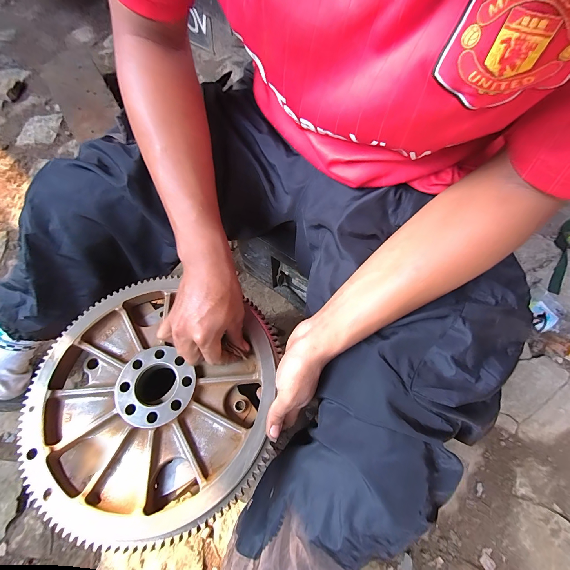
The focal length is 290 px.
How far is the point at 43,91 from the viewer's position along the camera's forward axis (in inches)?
41.31

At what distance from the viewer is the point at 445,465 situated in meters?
0.285

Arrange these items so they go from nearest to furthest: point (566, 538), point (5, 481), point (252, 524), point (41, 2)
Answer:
point (252, 524)
point (566, 538)
point (5, 481)
point (41, 2)

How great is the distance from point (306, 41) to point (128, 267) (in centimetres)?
42.4

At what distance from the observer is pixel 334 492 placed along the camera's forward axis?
0.305 m

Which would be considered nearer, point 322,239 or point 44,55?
point 322,239

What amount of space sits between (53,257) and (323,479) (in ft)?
1.608

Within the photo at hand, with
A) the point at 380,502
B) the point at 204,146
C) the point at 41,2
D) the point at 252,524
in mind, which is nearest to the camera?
the point at 380,502

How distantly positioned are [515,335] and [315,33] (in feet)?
1.183

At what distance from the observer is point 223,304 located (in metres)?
0.320

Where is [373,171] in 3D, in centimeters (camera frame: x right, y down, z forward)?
(9.1, -11.8, 29.6)

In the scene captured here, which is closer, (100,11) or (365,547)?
(365,547)

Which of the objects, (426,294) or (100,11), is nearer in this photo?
(426,294)

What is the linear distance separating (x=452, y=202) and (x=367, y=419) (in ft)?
0.740

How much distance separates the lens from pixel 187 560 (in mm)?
492

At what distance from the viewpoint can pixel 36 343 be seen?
554 mm

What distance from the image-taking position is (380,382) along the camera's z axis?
28.7 centimetres

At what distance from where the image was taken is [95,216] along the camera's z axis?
1.332ft

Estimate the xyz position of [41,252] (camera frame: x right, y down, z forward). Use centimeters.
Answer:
(-36.8, -4.9, 43.4)

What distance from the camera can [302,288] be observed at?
1.994ft

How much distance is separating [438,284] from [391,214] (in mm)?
98

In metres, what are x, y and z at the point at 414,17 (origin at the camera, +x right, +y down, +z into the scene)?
(0.079, -0.163, 0.174)

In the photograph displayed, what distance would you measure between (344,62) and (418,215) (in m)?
0.153
